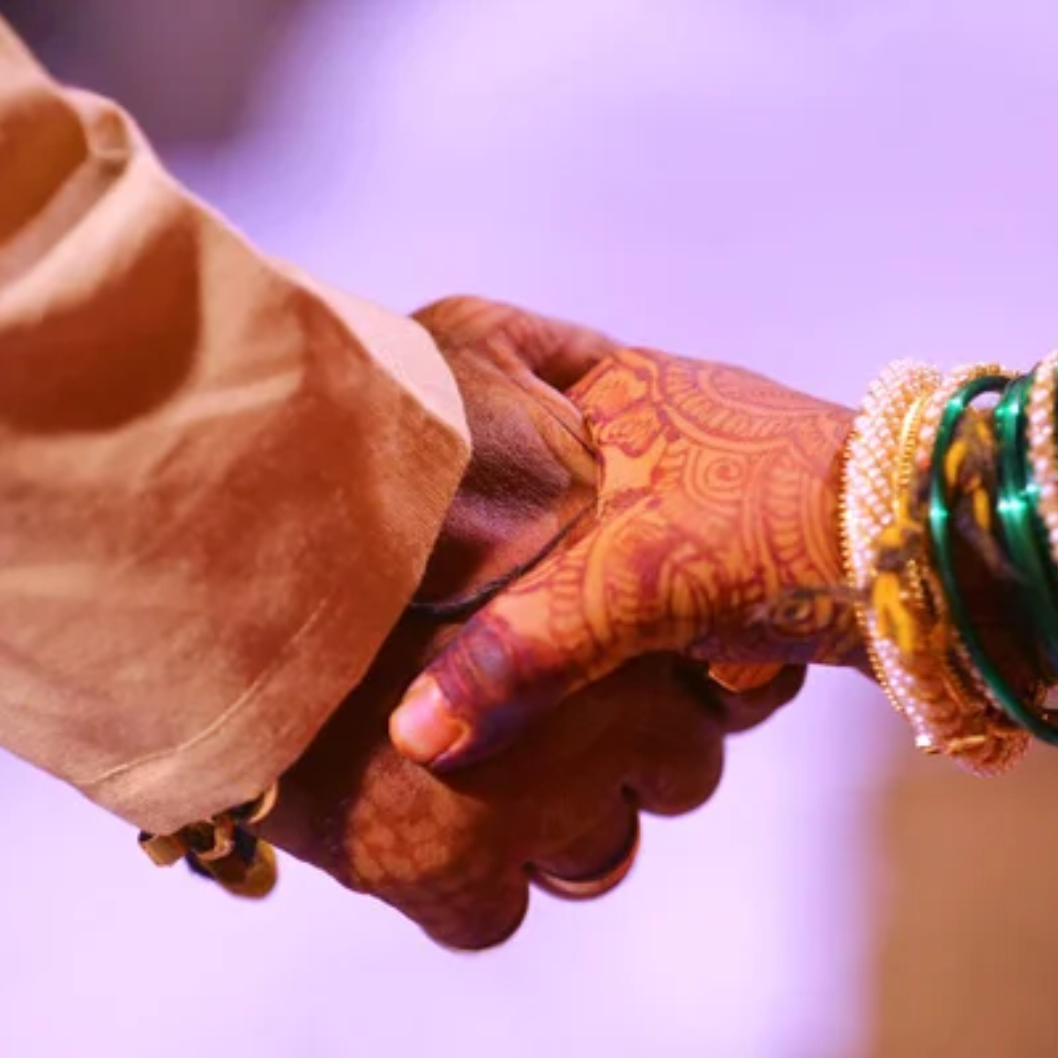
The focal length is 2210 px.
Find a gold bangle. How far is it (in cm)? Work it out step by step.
Location: (863, 569)
Edges: (874, 384), (964, 765)
Size in the image = √((964 − 874)² + (765 − 384)²) = 391 px
Physical size ≈ 6.8 cm
Depth = focal length × physical size ÷ size in the image = 2210 × 6.8 ÷ 391 = 38.4 cm
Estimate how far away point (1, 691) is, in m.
0.391
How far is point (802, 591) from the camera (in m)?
0.384
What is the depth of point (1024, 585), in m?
0.368
